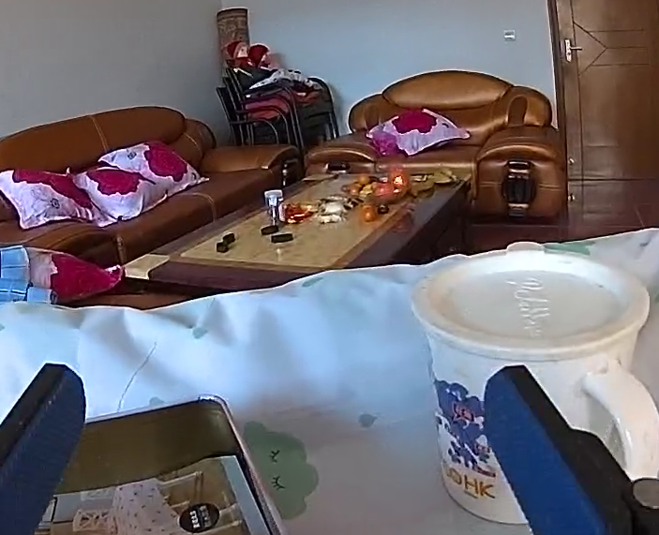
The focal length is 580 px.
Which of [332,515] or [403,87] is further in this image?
[403,87]

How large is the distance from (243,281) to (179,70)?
301.8 cm

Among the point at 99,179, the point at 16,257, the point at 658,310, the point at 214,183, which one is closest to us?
the point at 658,310

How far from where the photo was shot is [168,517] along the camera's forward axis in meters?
0.247

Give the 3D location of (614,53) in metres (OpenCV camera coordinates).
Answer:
(2.089, -1.476, 3.585)

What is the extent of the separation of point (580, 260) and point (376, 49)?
4.205 metres

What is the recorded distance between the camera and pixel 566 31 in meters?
3.648

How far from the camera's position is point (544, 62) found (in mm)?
3756

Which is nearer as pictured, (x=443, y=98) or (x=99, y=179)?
(x=99, y=179)

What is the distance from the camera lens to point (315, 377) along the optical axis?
1.015 ft

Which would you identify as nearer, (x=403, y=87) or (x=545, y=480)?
(x=545, y=480)

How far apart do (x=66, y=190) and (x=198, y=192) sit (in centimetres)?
76.4

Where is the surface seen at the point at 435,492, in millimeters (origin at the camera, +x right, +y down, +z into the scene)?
(51, 107, 256)

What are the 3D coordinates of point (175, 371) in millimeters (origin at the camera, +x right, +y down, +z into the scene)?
(-86, 60, 314)

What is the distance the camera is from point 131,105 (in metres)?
3.545

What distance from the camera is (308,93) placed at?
4102 mm

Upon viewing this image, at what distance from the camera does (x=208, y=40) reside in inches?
167.58

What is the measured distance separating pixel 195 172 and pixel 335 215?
4.938 feet

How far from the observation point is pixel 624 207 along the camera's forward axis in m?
3.340

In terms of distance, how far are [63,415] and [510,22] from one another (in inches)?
167.95

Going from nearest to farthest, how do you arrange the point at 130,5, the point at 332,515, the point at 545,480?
1. the point at 545,480
2. the point at 332,515
3. the point at 130,5

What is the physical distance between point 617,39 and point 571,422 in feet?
13.876

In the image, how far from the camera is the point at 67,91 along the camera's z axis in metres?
3.051
